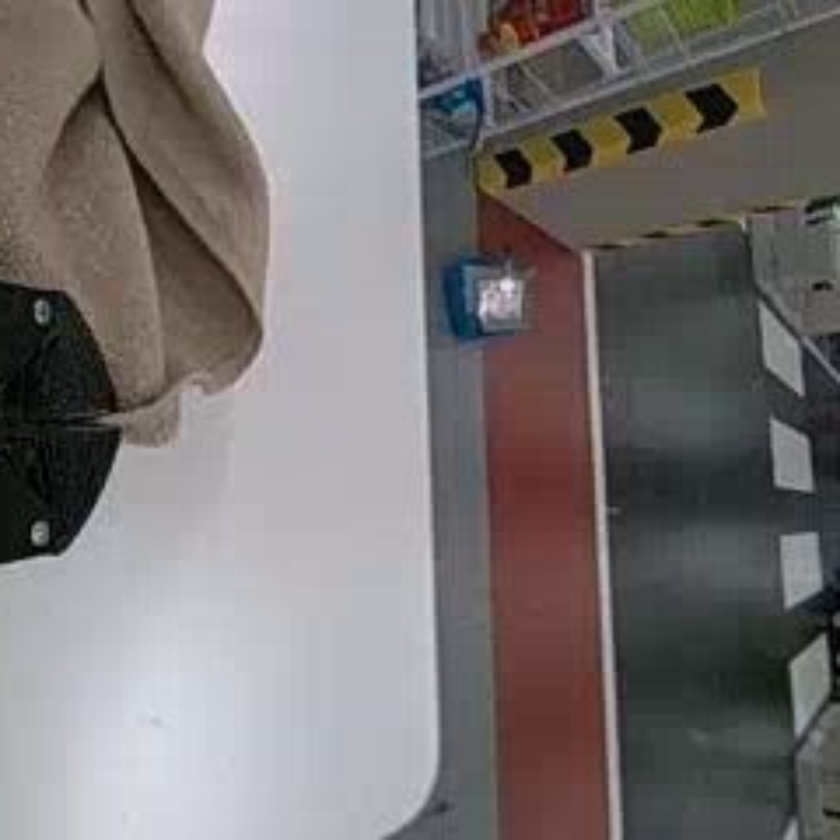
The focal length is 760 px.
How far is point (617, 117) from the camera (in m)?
2.066
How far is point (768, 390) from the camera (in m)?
5.936
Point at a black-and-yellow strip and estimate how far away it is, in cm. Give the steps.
Location: (684, 113)
Endpoints: (476, 178), (760, 92)
Apparent span = √((760 − 476)² + (178 − 92)²) = 297 px
Actual span ≈ 80.9 cm
Depth = focal length × actual span ÷ apparent span = 760 × 80.9 ÷ 297 = 207.0 cm
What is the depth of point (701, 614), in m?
3.897
